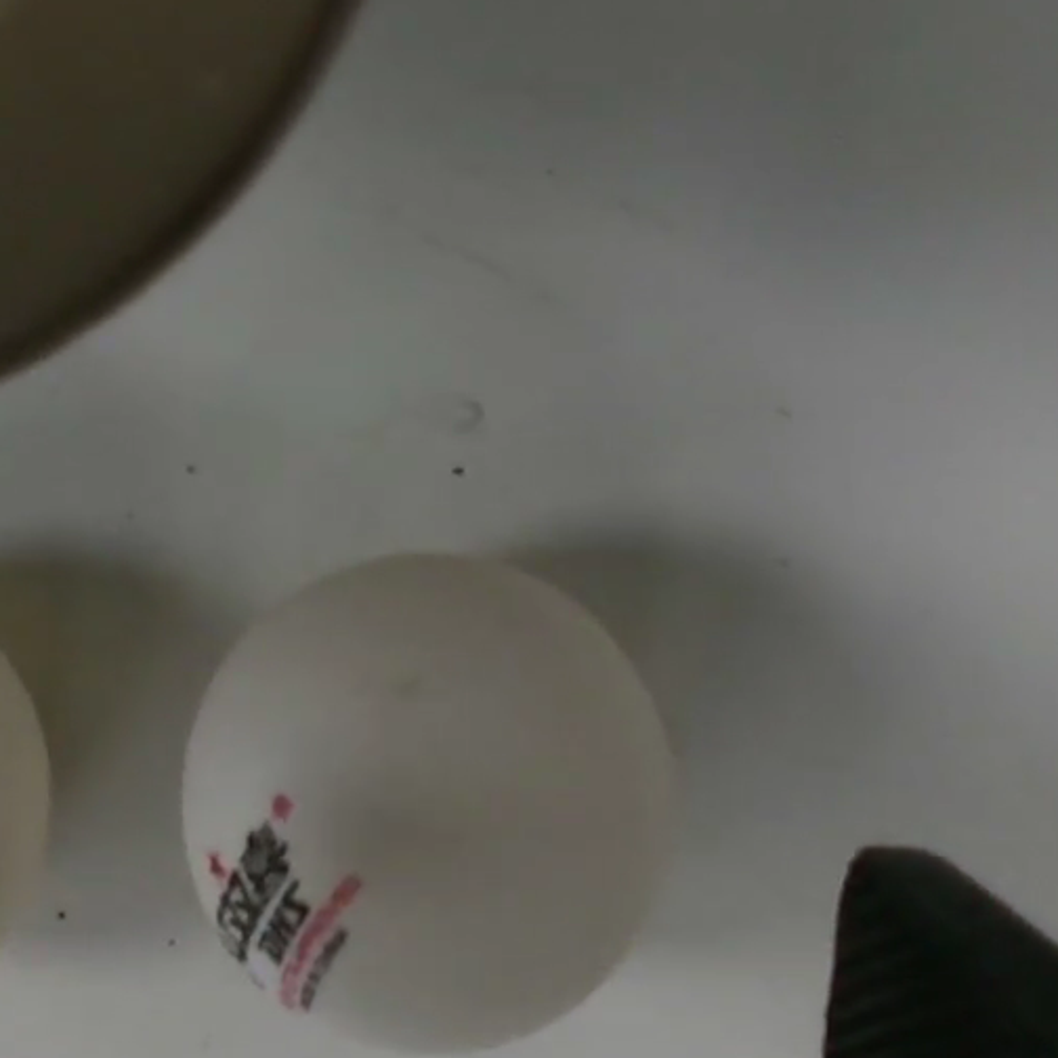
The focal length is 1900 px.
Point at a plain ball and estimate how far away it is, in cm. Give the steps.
Position in the image: (427, 777)
Endpoints: (428, 557), (428, 1050)
Span in the image = 1050 − 557 = 493 px
True span ≈ 3.8 cm
Distance from the camera = focal length × true span ÷ span in the image = 1900 × 3.8 ÷ 493 = 14.6 cm
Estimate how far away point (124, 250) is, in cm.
8.6
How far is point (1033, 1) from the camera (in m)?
0.165
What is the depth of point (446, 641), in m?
0.146
